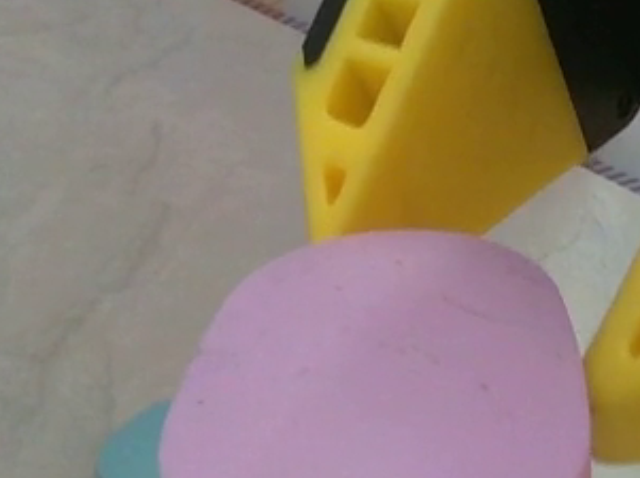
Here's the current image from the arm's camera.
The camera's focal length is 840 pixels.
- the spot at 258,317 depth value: 3in.
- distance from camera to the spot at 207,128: 24in.
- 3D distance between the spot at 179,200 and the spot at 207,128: 4in.
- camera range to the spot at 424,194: 5in.
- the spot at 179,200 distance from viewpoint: 21in.
